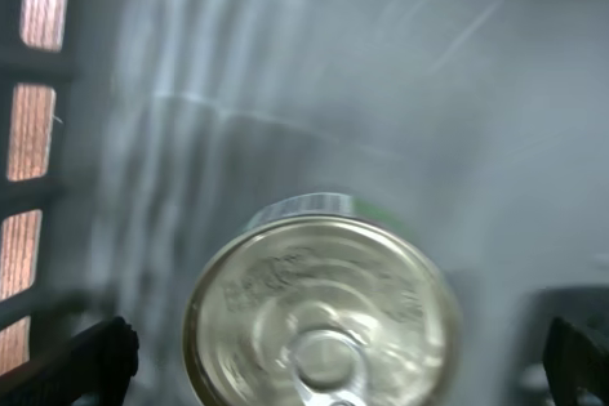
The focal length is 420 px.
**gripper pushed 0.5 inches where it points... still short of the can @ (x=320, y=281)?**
yes

